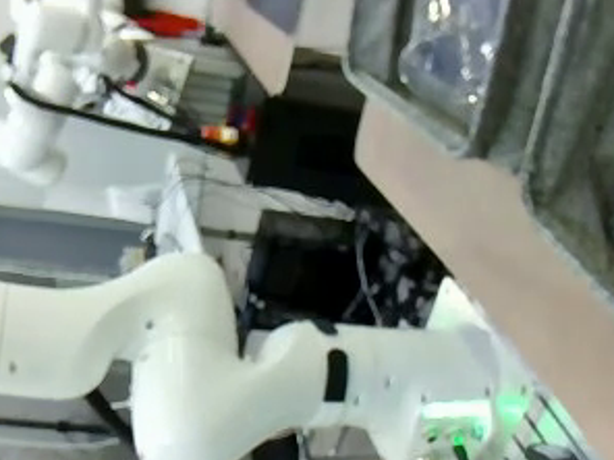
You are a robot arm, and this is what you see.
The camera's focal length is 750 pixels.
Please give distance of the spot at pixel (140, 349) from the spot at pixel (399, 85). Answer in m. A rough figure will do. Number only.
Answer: 0.37
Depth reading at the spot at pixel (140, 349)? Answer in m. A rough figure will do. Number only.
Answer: 0.70
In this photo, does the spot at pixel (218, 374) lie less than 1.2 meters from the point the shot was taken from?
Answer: Yes
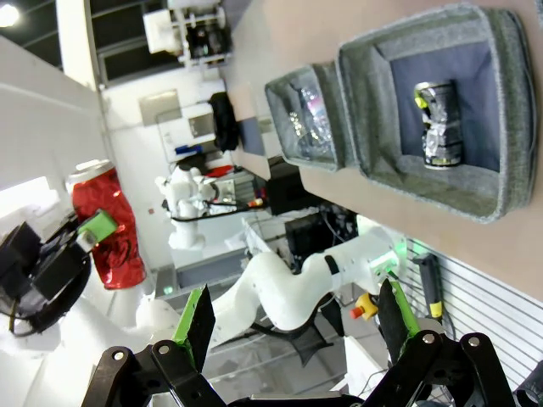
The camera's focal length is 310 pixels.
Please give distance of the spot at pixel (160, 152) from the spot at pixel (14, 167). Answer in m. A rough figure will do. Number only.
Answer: 2.48
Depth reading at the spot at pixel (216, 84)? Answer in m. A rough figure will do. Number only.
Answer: 4.20
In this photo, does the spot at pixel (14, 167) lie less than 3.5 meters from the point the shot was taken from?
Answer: Yes
